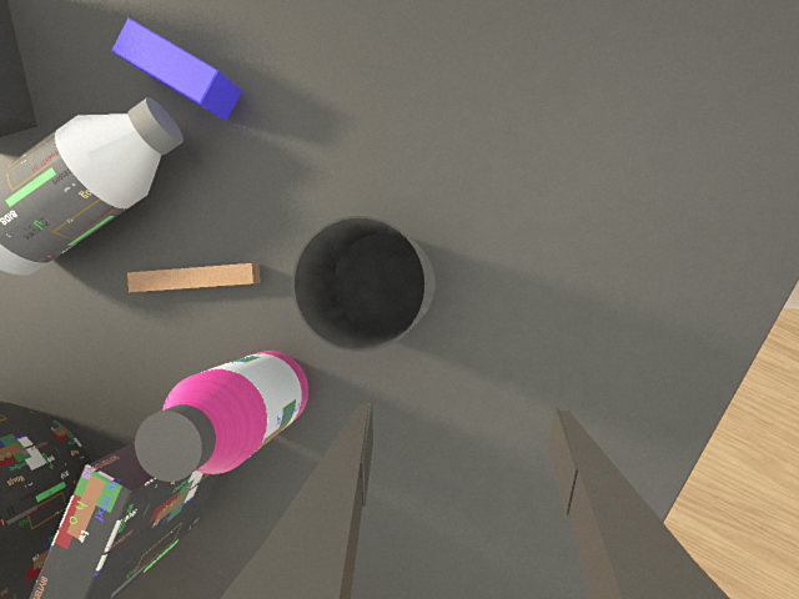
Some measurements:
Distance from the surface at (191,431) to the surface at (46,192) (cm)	17.7 cm
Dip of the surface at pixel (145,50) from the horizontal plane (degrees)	0°
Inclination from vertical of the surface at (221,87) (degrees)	0°
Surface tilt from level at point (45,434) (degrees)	74°
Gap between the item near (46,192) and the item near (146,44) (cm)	1.2 cm
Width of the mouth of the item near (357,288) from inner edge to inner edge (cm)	6.3 cm
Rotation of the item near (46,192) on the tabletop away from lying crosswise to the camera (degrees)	32°
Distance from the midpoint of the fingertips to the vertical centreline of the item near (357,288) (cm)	5.8 cm
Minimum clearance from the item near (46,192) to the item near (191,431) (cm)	11.5 cm
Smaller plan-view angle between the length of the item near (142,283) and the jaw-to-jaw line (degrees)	5°
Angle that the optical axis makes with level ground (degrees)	83°
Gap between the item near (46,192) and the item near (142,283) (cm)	3.2 cm
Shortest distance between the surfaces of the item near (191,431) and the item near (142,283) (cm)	4.3 cm
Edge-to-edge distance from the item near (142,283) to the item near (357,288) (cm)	4.8 cm
